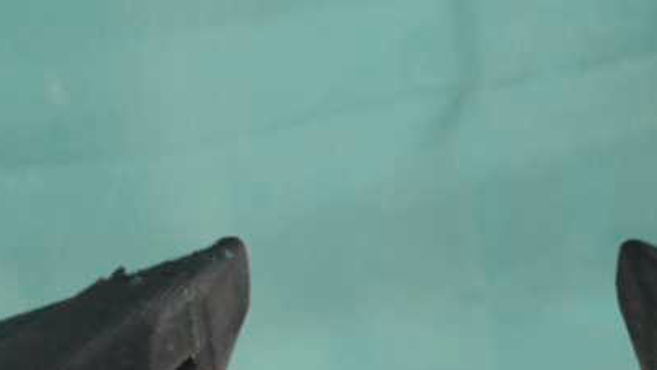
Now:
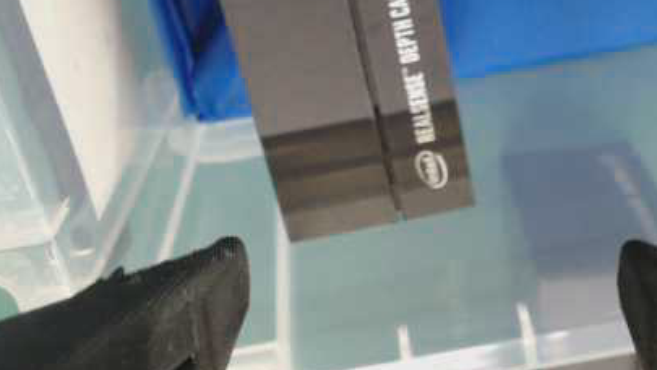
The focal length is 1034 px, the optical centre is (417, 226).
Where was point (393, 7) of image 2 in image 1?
out of view
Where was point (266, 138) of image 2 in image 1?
out of view
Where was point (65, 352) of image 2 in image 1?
on the gripper
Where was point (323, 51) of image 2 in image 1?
out of view
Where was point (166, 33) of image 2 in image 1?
out of view
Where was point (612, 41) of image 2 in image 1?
out of view
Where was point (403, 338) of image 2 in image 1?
out of view
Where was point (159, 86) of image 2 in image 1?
out of view
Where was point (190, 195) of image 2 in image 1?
out of view
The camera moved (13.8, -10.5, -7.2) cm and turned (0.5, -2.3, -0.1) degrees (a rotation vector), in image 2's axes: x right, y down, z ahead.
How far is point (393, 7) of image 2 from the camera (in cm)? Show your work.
Same point in image 1: out of view, so can't triangulate
Depth ≈ 25.8 cm
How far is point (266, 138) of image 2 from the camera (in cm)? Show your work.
Same point in image 1: out of view, so can't triangulate
Depth ≈ 27.2 cm
